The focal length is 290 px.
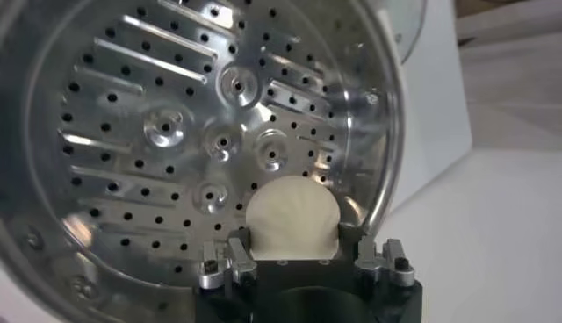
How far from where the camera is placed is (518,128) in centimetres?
67.1

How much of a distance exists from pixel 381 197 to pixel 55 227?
0.892ft

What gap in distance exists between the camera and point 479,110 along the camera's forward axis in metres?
0.794

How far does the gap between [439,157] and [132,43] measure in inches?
24.02

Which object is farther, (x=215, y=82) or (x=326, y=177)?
(x=326, y=177)

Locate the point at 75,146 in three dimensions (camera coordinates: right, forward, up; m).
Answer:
(-0.155, 0.214, 0.015)

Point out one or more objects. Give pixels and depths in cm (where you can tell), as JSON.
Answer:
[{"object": "perforated tray", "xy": [157, 123], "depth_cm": 23.7}, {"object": "off-white bun", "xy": [291, 213]}]

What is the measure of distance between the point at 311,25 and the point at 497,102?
30.03 inches

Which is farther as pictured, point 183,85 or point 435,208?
point 435,208

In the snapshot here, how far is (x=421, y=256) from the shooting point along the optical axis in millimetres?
495

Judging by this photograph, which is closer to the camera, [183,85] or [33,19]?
[33,19]

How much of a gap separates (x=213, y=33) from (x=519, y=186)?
603 mm

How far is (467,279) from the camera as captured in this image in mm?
433

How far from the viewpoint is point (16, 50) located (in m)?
0.174

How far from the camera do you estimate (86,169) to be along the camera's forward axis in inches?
8.66

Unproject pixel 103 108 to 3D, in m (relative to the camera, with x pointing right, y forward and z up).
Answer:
(-0.137, 0.218, 0.044)

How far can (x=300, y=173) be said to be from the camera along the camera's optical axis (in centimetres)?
30.1

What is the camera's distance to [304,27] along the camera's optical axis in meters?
0.277
